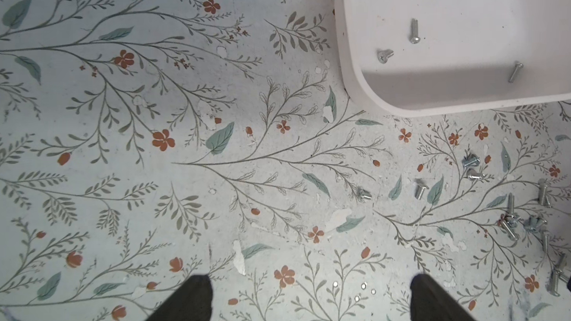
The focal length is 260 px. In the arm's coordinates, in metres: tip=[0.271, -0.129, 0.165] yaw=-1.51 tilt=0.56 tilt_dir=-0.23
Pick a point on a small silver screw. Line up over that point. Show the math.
Small silver screw: pixel (415, 39)
Spot straight below the gripper: (287, 207)
Error right in the picture ~ 0.131 m
Error up in the picture ~ 0.160 m
Picture right, in the arm's axes = (cos(yaw), sin(yaw)) = (cos(-1.51), sin(-1.51)) = (0.061, -0.998)
Picture up, in the arm's axes = (-sin(yaw), cos(yaw)) = (0.998, 0.061)
Move = error right * picture right + error up * picture up = 0.131 * (0.061, -0.998) + 0.160 * (0.998, 0.061) = (0.168, -0.121) m
New position = tip + move = (0.271, -0.129) + (0.168, -0.121) = (0.439, -0.250) m
Length of the move = sqrt(0.168**2 + (-0.121)**2) = 0.207 m
Lined up already (within 0.02 m)? 0.207 >= 0.02, so no
